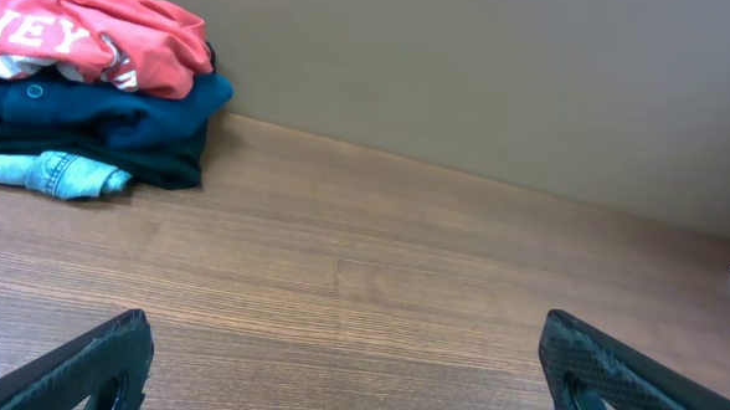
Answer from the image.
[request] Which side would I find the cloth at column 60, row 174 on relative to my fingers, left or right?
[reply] left
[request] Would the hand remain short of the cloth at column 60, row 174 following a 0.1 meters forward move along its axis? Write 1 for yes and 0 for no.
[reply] 1
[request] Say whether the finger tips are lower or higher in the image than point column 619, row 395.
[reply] higher
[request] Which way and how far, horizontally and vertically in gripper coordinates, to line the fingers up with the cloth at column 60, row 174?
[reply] 0.244 meters to the left, 0.066 meters down
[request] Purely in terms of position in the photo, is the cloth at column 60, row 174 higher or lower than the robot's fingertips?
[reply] higher
